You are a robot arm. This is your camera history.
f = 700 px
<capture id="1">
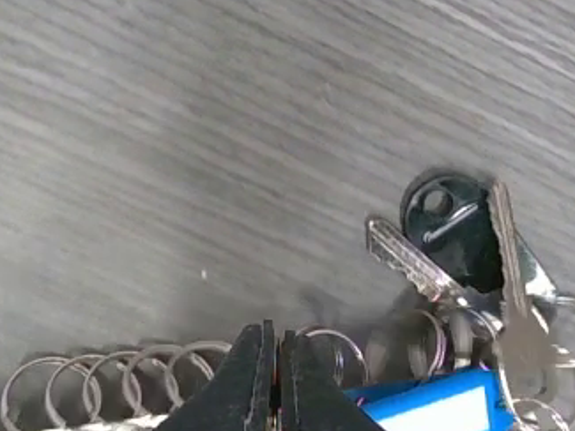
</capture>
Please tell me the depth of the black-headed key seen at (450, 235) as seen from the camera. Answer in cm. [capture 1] Relative to the camera, the black-headed key seen at (450, 235) sits at a depth of 16.9 cm.
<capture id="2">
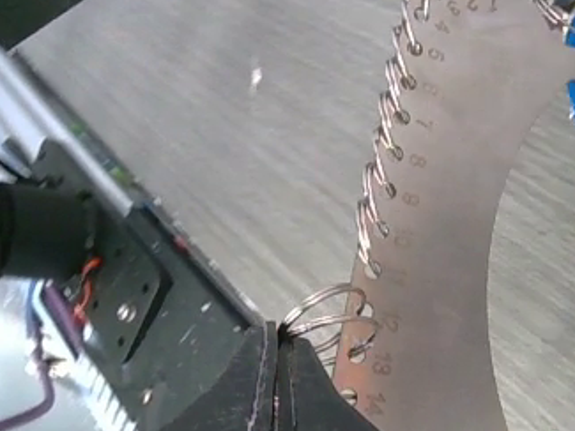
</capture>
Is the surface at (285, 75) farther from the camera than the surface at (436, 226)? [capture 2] yes
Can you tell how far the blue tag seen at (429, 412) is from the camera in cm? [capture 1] Measured from the camera, the blue tag seen at (429, 412) is 16.4 cm away.
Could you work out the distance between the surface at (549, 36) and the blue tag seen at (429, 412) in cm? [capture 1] The Euclidean distance from the surface at (549, 36) to the blue tag seen at (429, 412) measures 9.3 cm.
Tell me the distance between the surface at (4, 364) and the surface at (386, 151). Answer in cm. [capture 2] Straight-line distance, the surface at (4, 364) to the surface at (386, 151): 47.4 cm.
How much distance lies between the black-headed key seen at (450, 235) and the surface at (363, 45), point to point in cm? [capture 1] Measured in 3D, the distance from the black-headed key seen at (450, 235) to the surface at (363, 45) is 5.0 cm.
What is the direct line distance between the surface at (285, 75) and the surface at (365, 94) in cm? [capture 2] The segment joining the surface at (285, 75) and the surface at (365, 94) has a length of 5.7 cm.
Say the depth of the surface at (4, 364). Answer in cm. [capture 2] The surface at (4, 364) appears at a camera distance of 54.8 cm.
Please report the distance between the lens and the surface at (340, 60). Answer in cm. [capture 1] Seen from the camera, the surface at (340, 60) lies at a depth of 16.2 cm.
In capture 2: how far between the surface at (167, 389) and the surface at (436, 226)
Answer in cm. Measured in 3D, the distance from the surface at (167, 389) to the surface at (436, 226) is 26.7 cm.
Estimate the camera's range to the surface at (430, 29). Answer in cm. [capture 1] The camera's distance to the surface at (430, 29) comes out to 16.1 cm.
